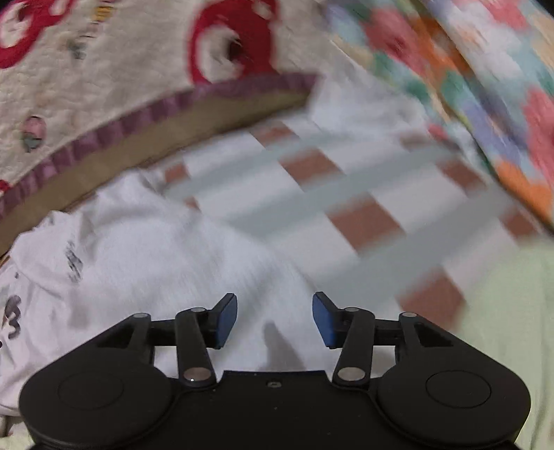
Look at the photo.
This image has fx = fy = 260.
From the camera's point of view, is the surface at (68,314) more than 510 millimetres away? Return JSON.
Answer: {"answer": false}
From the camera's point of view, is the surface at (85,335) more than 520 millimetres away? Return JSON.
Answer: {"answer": false}
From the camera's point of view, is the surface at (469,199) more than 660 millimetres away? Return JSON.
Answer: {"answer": false}
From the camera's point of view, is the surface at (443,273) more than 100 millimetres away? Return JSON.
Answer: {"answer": true}
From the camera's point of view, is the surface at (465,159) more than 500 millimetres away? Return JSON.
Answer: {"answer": false}
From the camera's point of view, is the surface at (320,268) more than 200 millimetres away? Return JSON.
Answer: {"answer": true}
